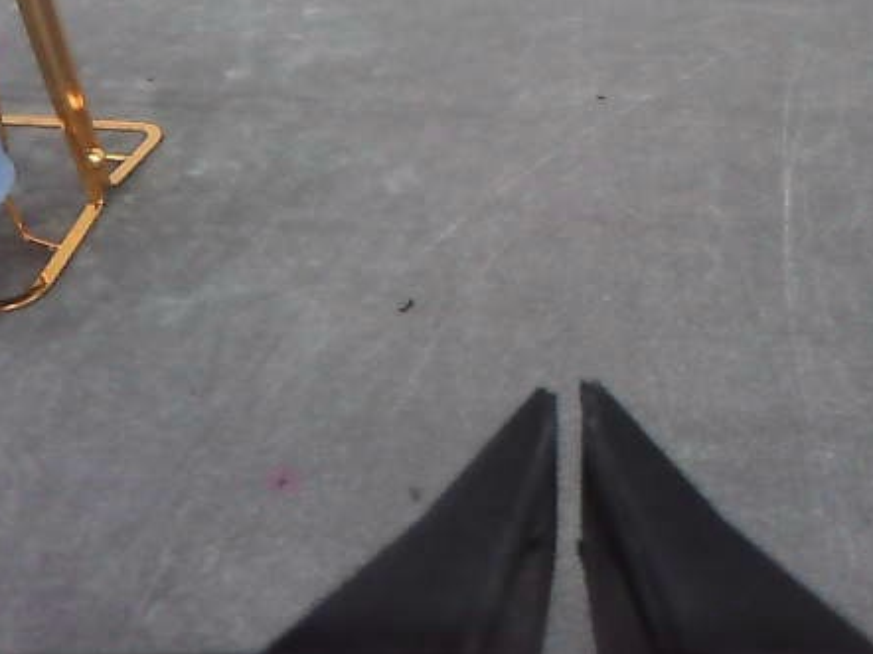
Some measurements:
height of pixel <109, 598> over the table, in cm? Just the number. 0.0
